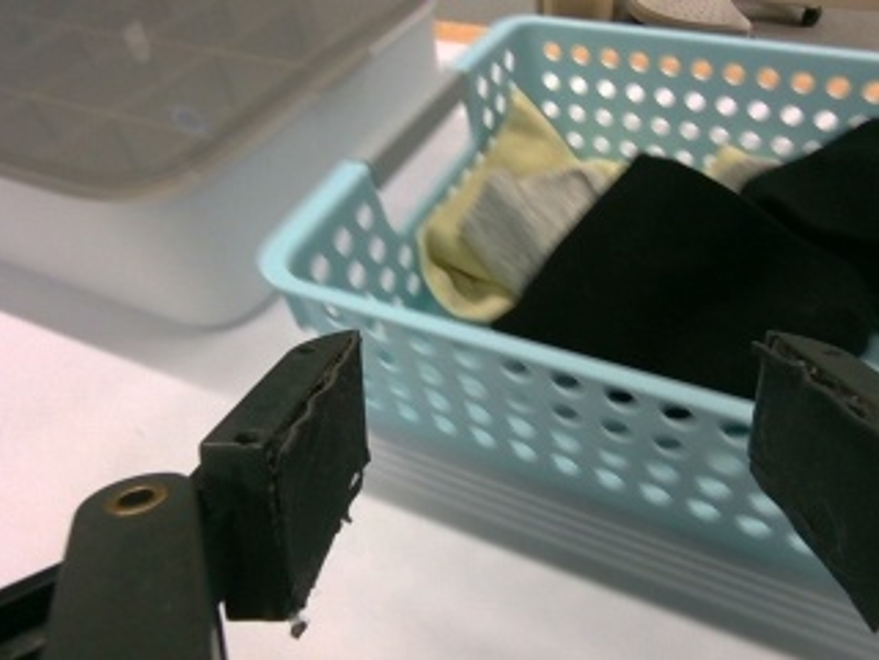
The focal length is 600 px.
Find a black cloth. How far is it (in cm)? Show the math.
Pixel: (677, 273)
Edges: (565, 239), (872, 325)
Size in the image = sqrt((872 - 565)**2 + (325 - 239)**2) = 319 px
True size ~ 11.5 cm
Distance from the camera = focal length * true size / size in the image = 600 * 11.5 / 319 = 21.6 cm
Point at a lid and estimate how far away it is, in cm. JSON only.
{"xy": [97, 94], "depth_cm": 32.6}
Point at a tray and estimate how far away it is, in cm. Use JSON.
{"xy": [630, 438], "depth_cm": 16.9}
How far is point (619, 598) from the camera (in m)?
0.188
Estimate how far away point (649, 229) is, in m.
0.198
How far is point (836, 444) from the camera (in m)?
0.076
